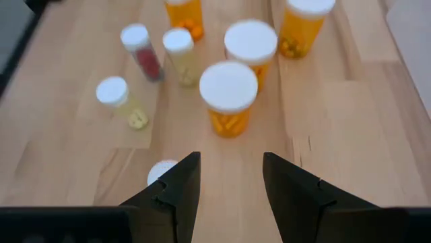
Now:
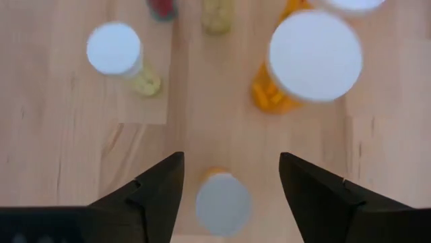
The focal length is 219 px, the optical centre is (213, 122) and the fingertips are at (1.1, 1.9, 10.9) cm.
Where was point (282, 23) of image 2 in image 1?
[206, 71]
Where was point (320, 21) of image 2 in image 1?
[231, 68]
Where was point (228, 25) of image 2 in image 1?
[195, 81]
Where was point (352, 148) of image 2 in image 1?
[294, 160]
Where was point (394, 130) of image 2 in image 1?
[327, 145]
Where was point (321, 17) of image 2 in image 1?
[231, 65]
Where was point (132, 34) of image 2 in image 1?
[123, 81]
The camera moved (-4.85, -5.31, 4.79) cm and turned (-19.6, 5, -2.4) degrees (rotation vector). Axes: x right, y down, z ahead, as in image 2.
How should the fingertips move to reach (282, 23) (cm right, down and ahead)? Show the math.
Same point in image 1: (206, 71)
Lens distortion: small
Corrected for the turn = (206, 71) rotated by (19.6, -5, 2.4) degrees = (188, -20)
Shift in x = 188 - 282 = -94 px
Pixels from centre = 188 - 213 = -25 px
Depth = (focal length * move right - pixels from centre * move ahead) / shift = (219 * (-4.85) - (-25) * 4.79) / (-94) = (-1062.15 - (-119.75)) / (-94) = -942.4 / (-94) = 10.0 cm
Right of the camera = (x - centre x) * depth / focal length = (282 - 213) * 10.0 / 219 = 3.2 cm
Down from the camera = (y - centre y) * depth / focal length = (23 - 122) * 10.0 / 219 = -4.5 cm
From the fingertips = (right, down, depth) - fingertips = (3.2, -4.5, 10.0) - (1.1, 1.9, 10.9) = (2.1, -6.4, -0.9) cm
Is that point where the fingertips would close? no
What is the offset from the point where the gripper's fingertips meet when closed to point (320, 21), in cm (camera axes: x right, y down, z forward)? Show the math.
Same point in image 1: (231, 68)
Lens distortion: small
Corrected for the turn = (231, 68) rotated by (19.6, -5, 2.4) degrees = (217, -22)
Shift in x = 217 - 320 = -103 px
Pixels from centre = 217 - 213 = 4 px
Depth = (focal length * move right - pixels from centre * move ahead) / shift = (219 * (-4.85) - 4 * 4.79) / (-103) = (-1062.15 - 19.16) / (-103) = -1081.31 / (-103) = 10.5 cm
Right of the camera = (x - centre x) * depth / focal length = (320 - 213) * 10.5 / 219 = 5.1 cm
Down from the camera = (y - centre y) * depth / focal length = (21 - 122) * 10.5 / 219 = -4.8 cm
From the fingertips = (right, down, depth) - fingertips = (5.1, -4.8, 10.5) - (1.1, 1.9, 10.9) = (4.0, -6.7, -0.4) cm
Is that point where the fingertips would close? no
